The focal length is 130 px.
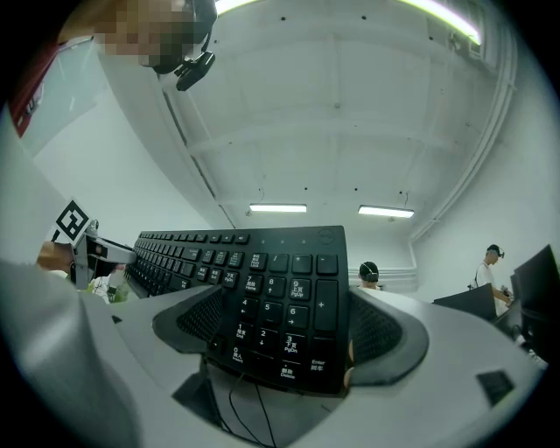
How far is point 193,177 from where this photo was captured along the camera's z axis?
2.654 metres

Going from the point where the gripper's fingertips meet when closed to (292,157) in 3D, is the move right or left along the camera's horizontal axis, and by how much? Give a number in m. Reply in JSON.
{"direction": "right", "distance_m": 0.208}

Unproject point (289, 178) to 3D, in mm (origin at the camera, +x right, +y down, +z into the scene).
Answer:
(151, -951, 2736)

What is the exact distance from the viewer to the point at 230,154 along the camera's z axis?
2.476 metres

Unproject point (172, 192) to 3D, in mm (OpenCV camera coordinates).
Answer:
(-2066, -562, 2054)

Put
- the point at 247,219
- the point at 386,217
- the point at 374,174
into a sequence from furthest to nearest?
the point at 247,219
the point at 386,217
the point at 374,174

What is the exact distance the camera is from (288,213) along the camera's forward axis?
11.523ft

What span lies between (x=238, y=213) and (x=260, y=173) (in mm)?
1715

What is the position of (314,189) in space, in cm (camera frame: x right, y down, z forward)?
(72.0, -73.7, 284.3)

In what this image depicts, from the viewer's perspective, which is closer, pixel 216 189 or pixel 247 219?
pixel 216 189

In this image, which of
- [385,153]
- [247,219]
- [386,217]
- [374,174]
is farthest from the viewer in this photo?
[247,219]

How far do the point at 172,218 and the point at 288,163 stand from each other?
8.083 ft

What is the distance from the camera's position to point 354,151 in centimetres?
200.6

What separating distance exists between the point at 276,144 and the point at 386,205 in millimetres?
2736

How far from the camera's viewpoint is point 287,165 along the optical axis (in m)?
2.517

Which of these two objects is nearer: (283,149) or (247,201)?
(283,149)

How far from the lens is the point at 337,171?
7.886ft

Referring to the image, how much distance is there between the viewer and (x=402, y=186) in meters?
2.226

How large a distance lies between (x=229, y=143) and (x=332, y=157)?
1.947 metres

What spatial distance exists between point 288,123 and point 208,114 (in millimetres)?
1483

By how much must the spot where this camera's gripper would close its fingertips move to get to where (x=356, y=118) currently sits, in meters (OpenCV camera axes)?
(1.136, -1.634, 1.435)

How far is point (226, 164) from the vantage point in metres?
2.681

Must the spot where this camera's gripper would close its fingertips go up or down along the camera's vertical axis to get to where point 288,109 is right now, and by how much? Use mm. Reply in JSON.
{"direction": "up", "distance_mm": 1789}

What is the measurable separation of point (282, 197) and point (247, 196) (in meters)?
0.931

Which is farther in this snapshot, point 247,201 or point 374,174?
point 247,201

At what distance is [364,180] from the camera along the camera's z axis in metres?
2.397

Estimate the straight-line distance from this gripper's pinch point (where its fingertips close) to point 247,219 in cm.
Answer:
413.4
